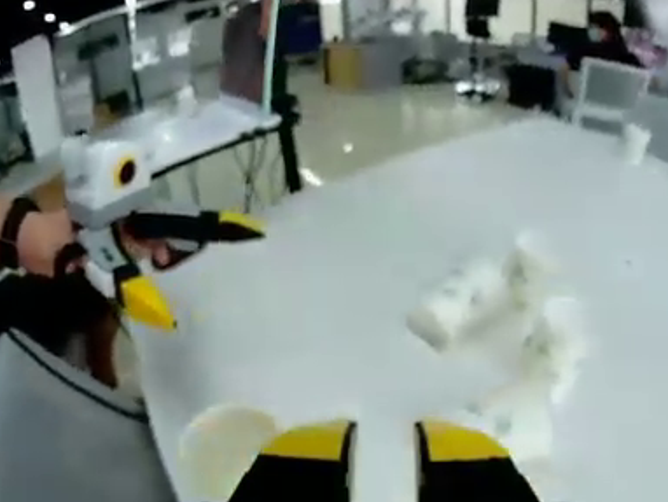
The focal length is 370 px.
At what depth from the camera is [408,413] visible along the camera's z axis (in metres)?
0.301

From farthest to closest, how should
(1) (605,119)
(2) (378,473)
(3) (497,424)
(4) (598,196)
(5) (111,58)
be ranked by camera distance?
(5) (111,58) > (1) (605,119) > (4) (598,196) > (2) (378,473) > (3) (497,424)

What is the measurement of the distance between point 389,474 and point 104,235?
30.2 cm

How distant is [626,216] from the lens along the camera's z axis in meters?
0.504

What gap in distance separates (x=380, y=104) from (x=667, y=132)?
402.2 cm

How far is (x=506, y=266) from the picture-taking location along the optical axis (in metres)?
0.349

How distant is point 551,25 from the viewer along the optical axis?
3534mm

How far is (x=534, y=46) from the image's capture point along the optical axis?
3.825 meters

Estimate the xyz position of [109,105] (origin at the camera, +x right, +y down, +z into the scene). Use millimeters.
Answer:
(-3550, -2220, 4683)

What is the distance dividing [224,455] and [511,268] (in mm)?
310

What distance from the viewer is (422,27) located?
4634 millimetres

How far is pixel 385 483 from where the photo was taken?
9.84 inches

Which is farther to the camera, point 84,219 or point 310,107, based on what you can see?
point 310,107

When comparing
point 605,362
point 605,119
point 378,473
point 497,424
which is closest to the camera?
point 497,424

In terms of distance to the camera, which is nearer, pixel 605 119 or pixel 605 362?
pixel 605 362

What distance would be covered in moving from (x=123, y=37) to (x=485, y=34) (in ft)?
17.029

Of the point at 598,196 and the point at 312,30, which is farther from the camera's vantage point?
the point at 312,30

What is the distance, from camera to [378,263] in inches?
19.20

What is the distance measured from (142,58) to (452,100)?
15.233 feet

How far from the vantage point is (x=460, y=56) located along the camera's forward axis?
4.398 meters

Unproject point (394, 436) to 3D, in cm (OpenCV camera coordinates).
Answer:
(4.8, 15.7, 28.5)

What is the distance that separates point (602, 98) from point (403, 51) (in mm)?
3733

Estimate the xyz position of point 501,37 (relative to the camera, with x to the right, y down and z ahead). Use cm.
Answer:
(222.9, -302.6, 419.1)
